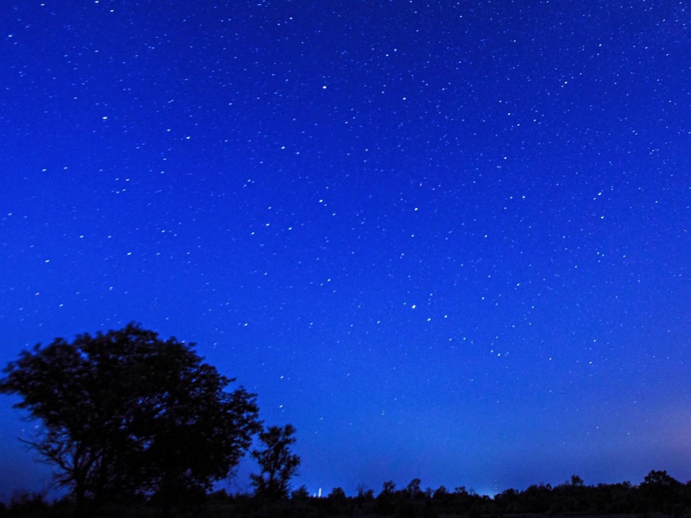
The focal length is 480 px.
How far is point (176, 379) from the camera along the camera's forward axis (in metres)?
17.5

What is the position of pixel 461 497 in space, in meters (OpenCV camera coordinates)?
(18.50, 37.82, 74.26)

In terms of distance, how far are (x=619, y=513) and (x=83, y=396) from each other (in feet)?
196

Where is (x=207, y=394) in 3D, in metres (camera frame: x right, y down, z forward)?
(-4.89, 4.99, 18.39)

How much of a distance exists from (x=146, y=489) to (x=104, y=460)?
1830mm

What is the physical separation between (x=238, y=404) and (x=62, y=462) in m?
5.58

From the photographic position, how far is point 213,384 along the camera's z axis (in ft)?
61.1

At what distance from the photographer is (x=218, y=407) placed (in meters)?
18.5

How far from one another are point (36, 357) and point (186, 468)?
20.0 feet

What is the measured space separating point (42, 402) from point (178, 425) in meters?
4.12

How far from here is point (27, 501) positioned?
43168 mm

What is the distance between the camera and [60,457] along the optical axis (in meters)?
17.0

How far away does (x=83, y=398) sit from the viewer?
1683 cm

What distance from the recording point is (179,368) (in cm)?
1764

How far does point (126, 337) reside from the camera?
17.9m

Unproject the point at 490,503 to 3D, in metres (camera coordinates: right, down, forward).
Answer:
(21.63, 36.31, 69.11)

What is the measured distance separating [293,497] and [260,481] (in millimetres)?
5267

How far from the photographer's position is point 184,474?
58.6 feet
